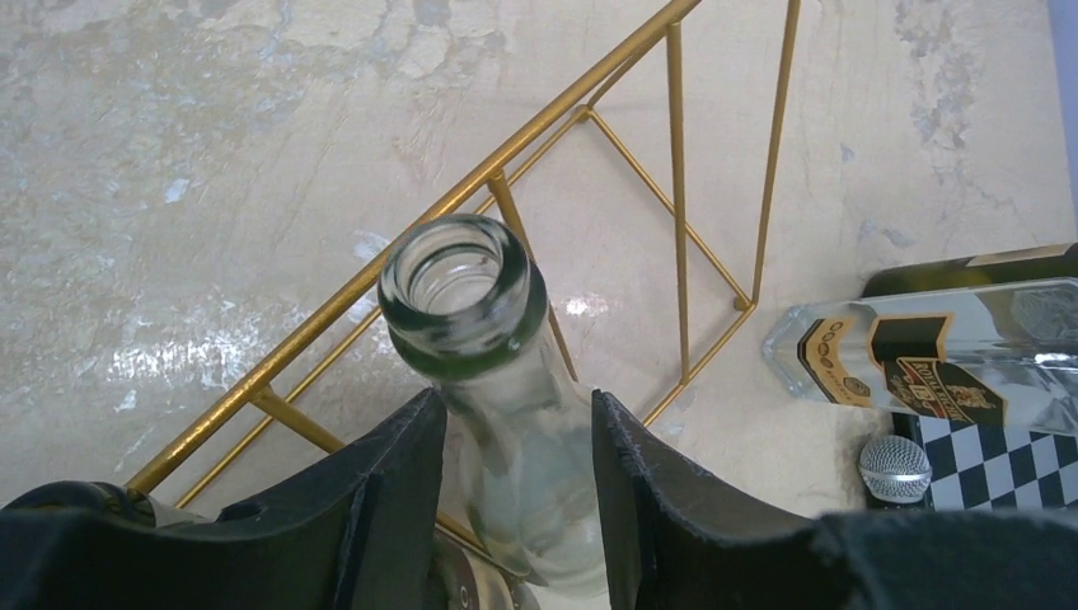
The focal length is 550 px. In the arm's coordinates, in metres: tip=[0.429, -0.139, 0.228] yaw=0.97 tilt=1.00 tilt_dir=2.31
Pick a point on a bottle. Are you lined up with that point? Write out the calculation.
Bottle: pixel (960, 355)
Where the gripper would land if lowered straight down: (518, 399)
Error right in the picture ≈ 0.268 m
Error up in the picture ≈ 0.018 m
Picture right, in the arm's axes = (cos(yaw), sin(yaw)) = (cos(0.97), sin(0.97)) = (0.565, 0.825)
Picture up, in the arm's axes = (-sin(yaw), cos(yaw)) = (-0.825, 0.565)
Move = error right × picture right + error up × picture up = 0.268 × (0.565, 0.825) + 0.018 × (-0.825, 0.565) = (0.137, 0.231) m
Target = tip + move = (0.429, -0.139) + (0.137, 0.231) = (0.566, 0.092) m
Distance to move = √(0.137² + 0.231²) = 0.269 m
Lined up (within 0.02 m)? 0.269 ≥ 0.02, so no
